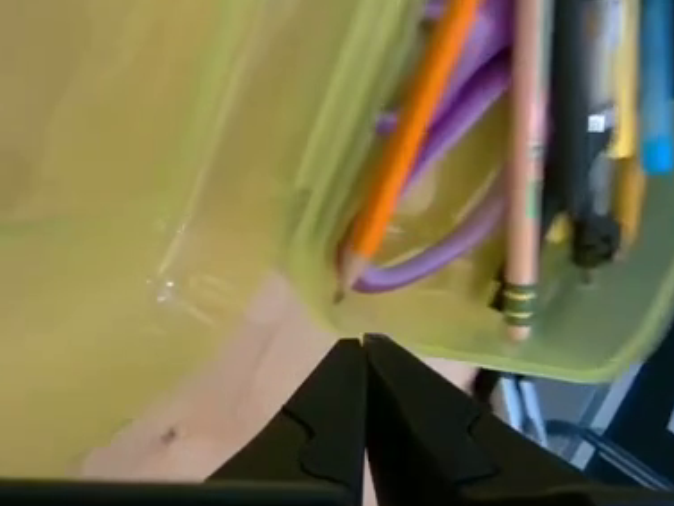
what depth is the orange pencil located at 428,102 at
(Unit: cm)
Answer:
14.1 cm
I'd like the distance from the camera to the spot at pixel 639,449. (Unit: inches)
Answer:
74.8 in
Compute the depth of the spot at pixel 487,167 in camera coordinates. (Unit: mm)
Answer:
172 mm
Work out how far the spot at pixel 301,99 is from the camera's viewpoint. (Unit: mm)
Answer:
147 mm
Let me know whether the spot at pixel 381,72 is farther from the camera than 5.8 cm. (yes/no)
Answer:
Yes
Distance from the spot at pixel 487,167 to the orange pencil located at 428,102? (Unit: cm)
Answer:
3.9 cm
